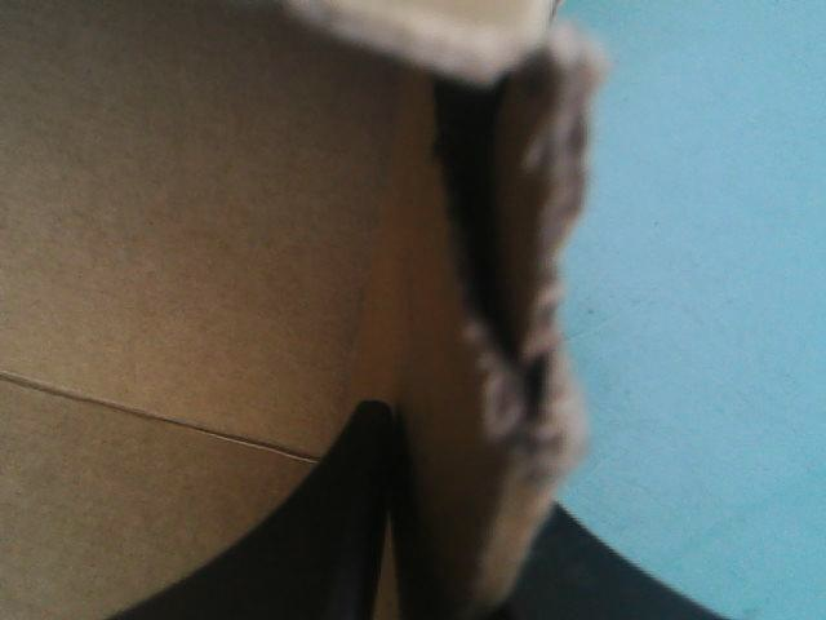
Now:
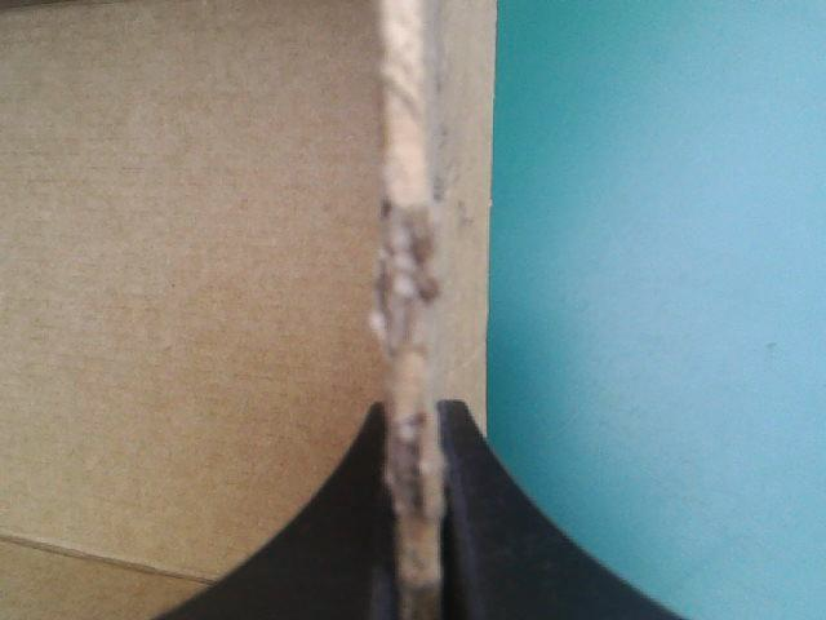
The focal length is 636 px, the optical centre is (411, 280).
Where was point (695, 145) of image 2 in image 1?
out of view
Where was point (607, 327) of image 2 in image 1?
[716, 179]
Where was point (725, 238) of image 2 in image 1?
out of view
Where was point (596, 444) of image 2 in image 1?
[664, 332]
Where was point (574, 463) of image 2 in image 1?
[631, 350]
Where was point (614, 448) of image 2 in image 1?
[686, 340]
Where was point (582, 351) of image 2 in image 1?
[674, 208]
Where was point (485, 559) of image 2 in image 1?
on the gripper
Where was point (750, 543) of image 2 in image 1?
[822, 471]
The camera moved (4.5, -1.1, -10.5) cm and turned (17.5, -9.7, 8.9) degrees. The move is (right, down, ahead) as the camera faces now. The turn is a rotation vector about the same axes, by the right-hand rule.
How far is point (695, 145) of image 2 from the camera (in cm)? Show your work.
Match in image 1: out of view, so can't triangulate
Estimated depth ≈ 31.6 cm
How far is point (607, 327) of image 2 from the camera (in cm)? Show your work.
Match in image 1: (716, 179)
Lens distortion: small
With the camera's turn undone = (716, 179) rotated by (-17.5, 9.7, -8.9) degrees = (850, 315)
Parallax in x = 850 − 607 = 243 px
Pixels from centre = 850 − 411 = 439 px
Depth = (focal length × move right − pixels from centre × move ahead) ÷ parallax = (636 × 4.5 − 439 × (-10.5)) ÷ 243 = (2862 − (-4609.5)) ÷ 243 = 7471.5 ÷ 243 = 30.7 cm
